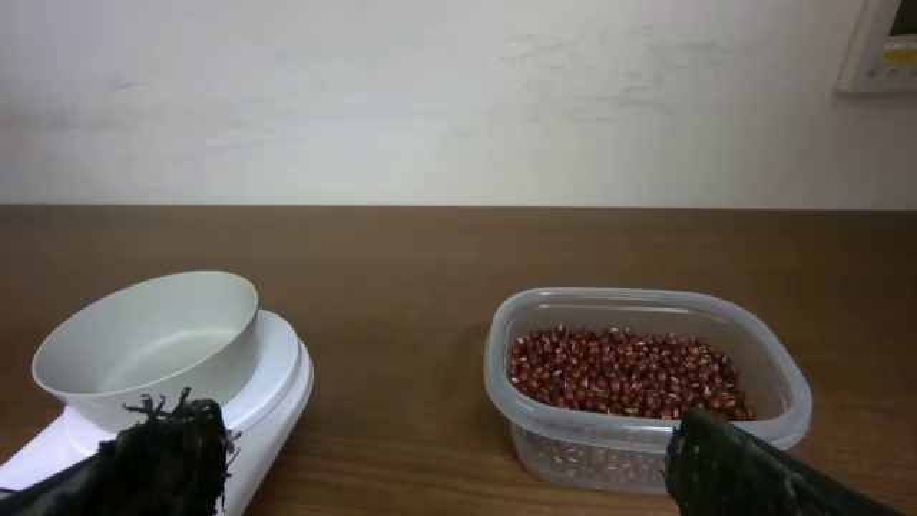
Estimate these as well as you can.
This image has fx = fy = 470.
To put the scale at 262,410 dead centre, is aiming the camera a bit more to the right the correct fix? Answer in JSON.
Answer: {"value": "no"}
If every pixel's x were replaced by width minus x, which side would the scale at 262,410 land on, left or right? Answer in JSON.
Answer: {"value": "right"}
